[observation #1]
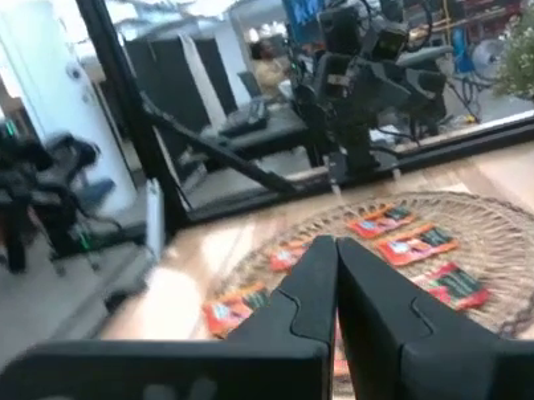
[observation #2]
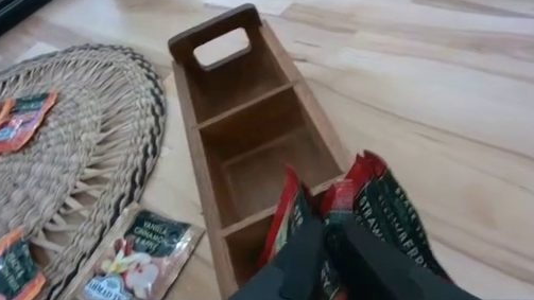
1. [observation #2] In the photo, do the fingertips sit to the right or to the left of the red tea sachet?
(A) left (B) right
B
